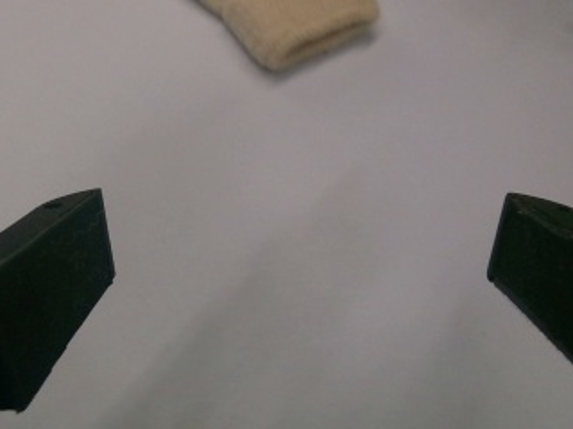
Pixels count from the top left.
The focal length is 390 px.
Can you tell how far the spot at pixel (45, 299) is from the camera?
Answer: Approx. 6.3 cm.
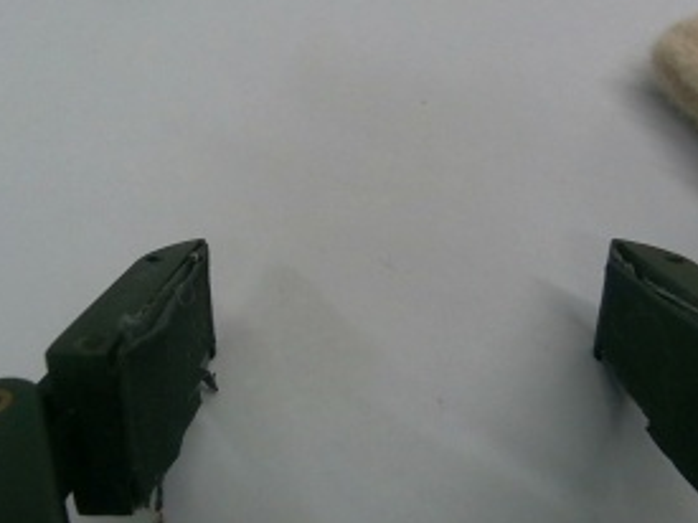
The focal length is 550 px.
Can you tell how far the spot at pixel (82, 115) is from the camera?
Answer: Approx. 13.9 cm.
